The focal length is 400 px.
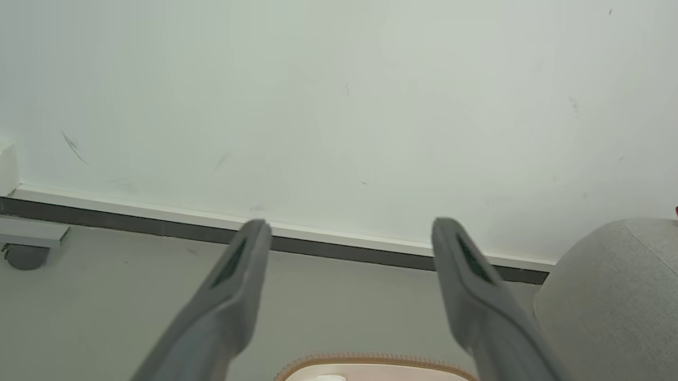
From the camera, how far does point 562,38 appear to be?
693 millimetres

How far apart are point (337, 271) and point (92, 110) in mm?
558

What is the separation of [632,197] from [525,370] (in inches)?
39.98

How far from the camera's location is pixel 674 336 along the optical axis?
47.1cm

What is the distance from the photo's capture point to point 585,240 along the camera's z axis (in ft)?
2.152

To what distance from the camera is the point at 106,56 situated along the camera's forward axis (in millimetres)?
660

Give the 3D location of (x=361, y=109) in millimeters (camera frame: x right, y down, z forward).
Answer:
(42, -148, 734)

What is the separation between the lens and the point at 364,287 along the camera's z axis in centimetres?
84.5

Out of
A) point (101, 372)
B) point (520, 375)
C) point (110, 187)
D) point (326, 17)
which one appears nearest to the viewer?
point (520, 375)

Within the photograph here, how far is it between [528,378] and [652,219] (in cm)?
73.5

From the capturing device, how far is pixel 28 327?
595mm

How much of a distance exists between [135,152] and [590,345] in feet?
2.703

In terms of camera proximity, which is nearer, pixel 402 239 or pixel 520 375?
pixel 520 375

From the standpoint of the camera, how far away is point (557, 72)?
721 mm

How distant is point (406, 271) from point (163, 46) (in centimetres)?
66.3

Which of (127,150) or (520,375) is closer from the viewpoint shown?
(520,375)

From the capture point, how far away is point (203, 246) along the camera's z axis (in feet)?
2.750

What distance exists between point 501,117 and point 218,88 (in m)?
0.519

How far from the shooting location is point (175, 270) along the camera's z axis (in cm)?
76.4

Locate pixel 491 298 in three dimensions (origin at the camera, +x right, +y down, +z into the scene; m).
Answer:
(0.030, 0.021, 0.077)

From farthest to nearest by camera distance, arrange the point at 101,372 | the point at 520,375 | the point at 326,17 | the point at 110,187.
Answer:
the point at 110,187 > the point at 326,17 > the point at 101,372 > the point at 520,375

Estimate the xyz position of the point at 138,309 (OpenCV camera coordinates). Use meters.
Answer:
(-0.336, 0.201, 0.671)

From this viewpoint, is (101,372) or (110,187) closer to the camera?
(101,372)
